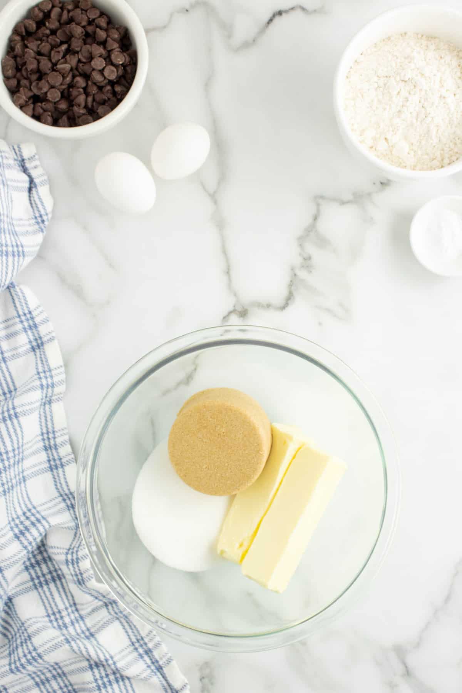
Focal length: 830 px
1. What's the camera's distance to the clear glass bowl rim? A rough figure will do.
About 697 mm.
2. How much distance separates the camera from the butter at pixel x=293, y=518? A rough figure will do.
633 mm or so.
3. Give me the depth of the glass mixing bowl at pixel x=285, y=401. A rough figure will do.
The glass mixing bowl at pixel x=285, y=401 sits about 690 mm away.
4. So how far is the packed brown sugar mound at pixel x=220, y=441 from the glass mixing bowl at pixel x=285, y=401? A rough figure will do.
About 75 mm.
